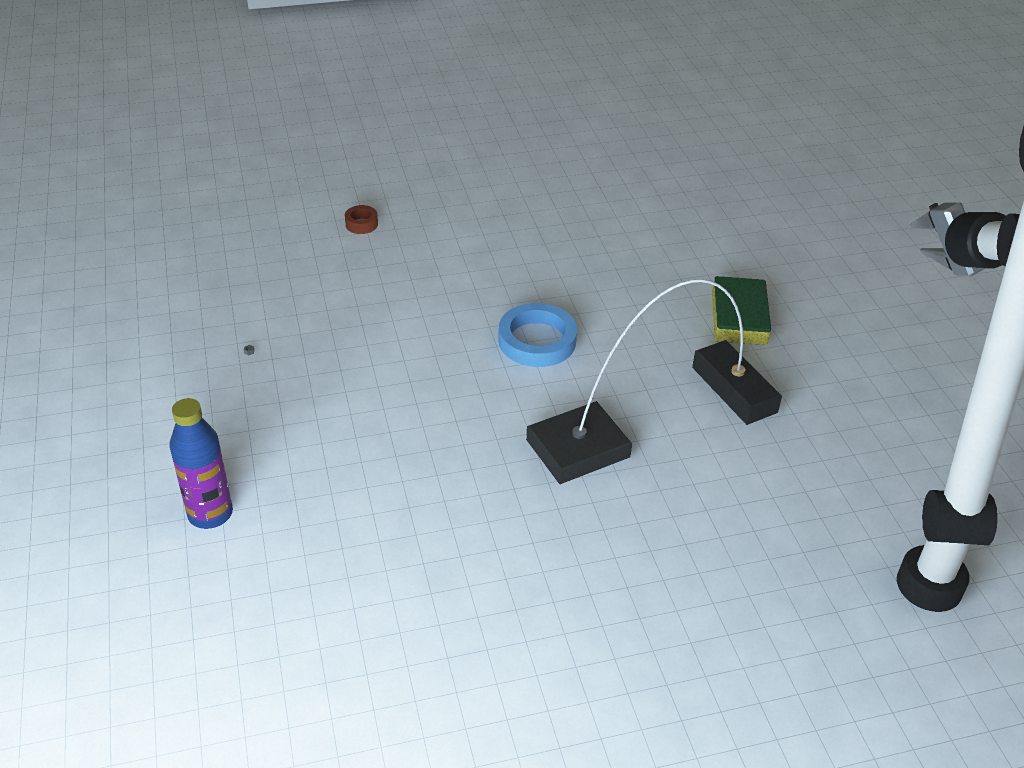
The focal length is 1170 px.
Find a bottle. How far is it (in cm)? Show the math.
Position in the image: (199, 467)
Endpoints: (175, 469), (221, 457)
Size in pixels = sqrt((221 - 175)**2 + (469 - 457)**2) = 48 px
Actual size ~ 5.1 cm
Distance = focal length * actual size / size in pixels = 1170 * 5.1 / 48 = 124.3 cm
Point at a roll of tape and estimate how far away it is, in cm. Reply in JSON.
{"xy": [361, 224], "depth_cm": 176.8}
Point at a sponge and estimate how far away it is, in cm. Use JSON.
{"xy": [749, 309], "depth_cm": 162.3}
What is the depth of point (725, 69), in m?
2.191
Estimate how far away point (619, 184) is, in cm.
189.8
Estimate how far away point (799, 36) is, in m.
2.298
